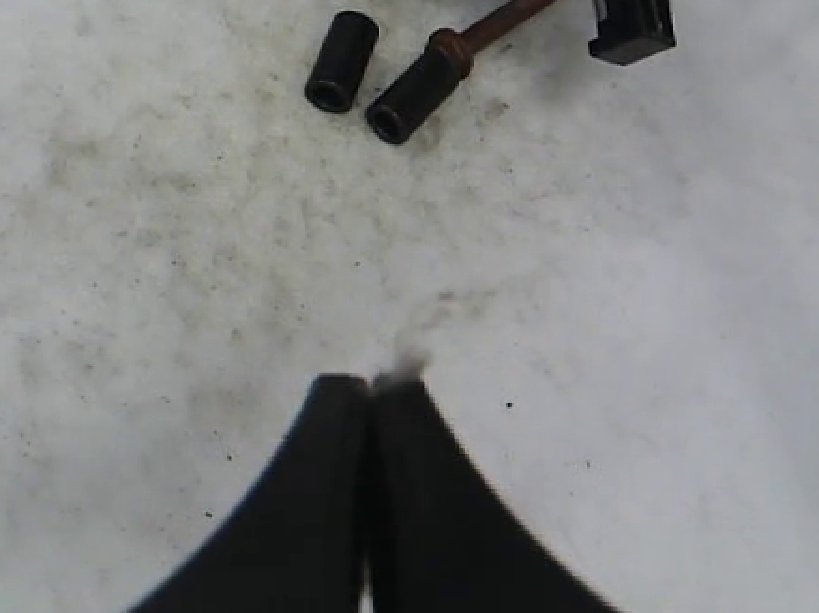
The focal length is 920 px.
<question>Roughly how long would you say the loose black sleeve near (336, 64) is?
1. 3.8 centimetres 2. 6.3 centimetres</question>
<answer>1</answer>
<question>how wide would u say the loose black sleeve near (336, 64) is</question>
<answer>1.7 centimetres</answer>
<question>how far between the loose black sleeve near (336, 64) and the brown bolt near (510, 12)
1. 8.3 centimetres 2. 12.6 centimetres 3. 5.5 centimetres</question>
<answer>1</answer>
